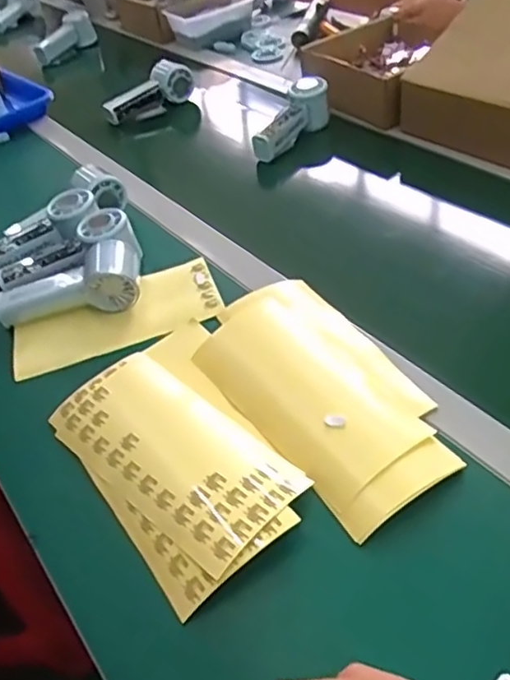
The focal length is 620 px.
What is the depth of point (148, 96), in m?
1.008
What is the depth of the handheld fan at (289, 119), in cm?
87.0
